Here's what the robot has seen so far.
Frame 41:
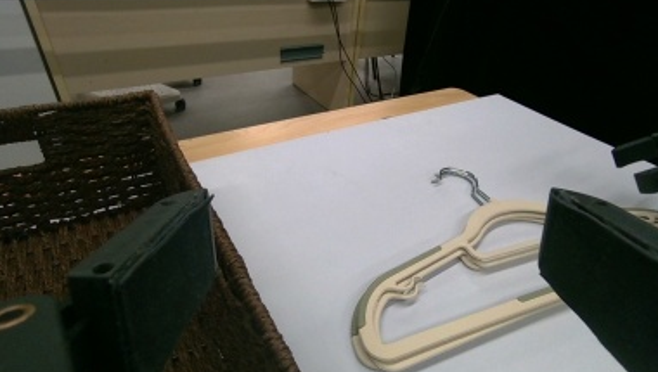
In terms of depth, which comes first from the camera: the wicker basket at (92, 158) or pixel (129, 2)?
the wicker basket at (92, 158)
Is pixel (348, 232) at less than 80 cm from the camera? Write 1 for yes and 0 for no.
1
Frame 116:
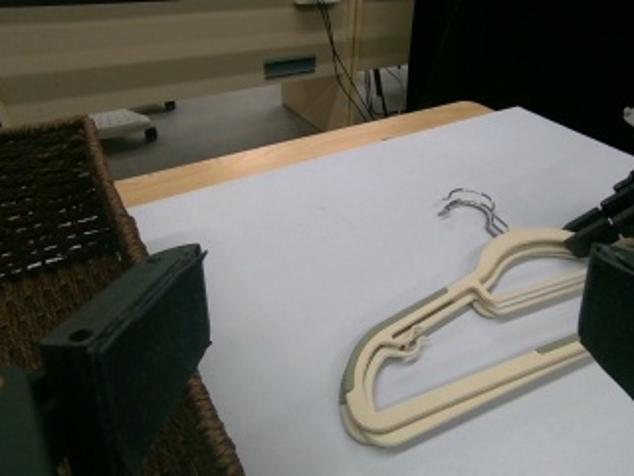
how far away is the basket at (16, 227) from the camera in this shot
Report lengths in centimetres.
33.4 cm
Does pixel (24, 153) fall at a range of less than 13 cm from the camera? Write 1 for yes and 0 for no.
0
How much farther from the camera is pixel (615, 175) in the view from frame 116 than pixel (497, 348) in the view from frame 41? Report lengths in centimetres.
22.8 cm
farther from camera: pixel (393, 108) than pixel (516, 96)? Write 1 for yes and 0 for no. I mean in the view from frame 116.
1
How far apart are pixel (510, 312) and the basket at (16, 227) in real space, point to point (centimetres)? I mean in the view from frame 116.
38.2 cm
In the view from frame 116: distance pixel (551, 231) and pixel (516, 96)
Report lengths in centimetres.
111.4 cm
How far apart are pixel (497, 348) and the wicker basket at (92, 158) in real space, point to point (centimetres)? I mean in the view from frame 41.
37.4 cm
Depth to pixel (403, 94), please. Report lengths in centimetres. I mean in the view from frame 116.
219.6 cm
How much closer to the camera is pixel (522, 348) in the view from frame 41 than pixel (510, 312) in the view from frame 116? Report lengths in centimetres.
4.7 cm
